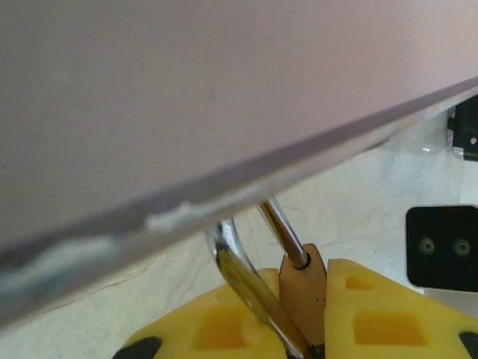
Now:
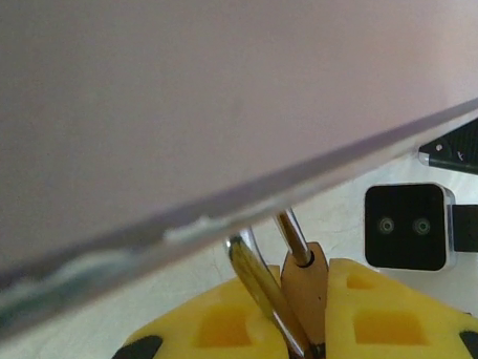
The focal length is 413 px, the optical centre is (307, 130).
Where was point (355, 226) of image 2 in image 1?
[395, 227]
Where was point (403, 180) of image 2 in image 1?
[438, 176]
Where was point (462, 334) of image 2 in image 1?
on the gripper
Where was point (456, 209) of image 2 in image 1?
moved
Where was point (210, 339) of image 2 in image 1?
on the gripper
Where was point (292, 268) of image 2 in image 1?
on the gripper
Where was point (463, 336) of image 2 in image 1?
on the gripper
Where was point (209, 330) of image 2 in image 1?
on the gripper
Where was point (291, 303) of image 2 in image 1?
on the gripper
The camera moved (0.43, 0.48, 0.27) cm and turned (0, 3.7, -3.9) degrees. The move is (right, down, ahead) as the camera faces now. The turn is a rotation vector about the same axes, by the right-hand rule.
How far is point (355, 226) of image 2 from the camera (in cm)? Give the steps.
Match in image 1: (395, 227)
Lens distortion: small
Without the rotation = (395, 227) rotated by (0, -3.7, 3.9) degrees = (361, 231)
Shift in x = 361 - 355 = 6 px, too small to triangulate
Depth by eye ≈ 34.4 cm
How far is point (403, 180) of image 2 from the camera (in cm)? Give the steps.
Match in image 1: (438, 176)
Lens distortion: small
Without the rotation = (438, 176) rotated by (0, -3.7, 3.9) degrees = (406, 183)
Shift in x = 406 - 403 = 3 px, too small to triangulate
Depth by eye ≈ 45.7 cm
